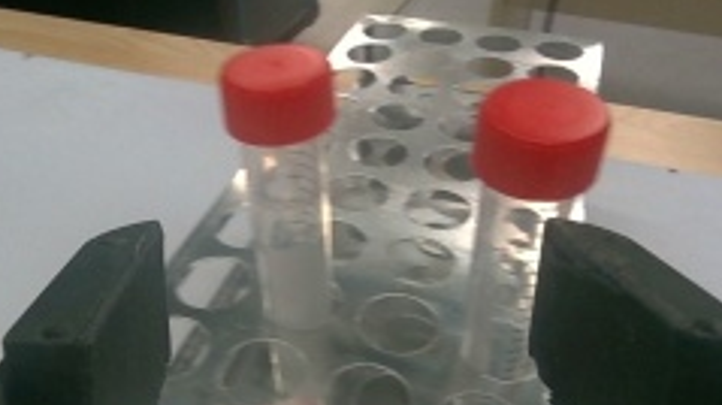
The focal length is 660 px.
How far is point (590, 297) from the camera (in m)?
0.084
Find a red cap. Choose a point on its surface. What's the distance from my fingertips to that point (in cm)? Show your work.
Where the fingertips would meet: at (356, 313), depth: about 11.2 cm
Red cap: at (276, 77), depth: about 11.6 cm
Ahead = object depth - fingertip depth = 11.6 - 11.2 = 0.4 cm
Right of the fingertips: about -1.4 cm
Down from the fingertips: about -4.1 cm
Distance = sqrt(ahead^2 + right^2 + down^2) = sqrt(0.4^2 + (-1.4)^2 + (-4.1)^2) = 4.4 cm
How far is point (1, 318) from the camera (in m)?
0.261
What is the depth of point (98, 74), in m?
0.420
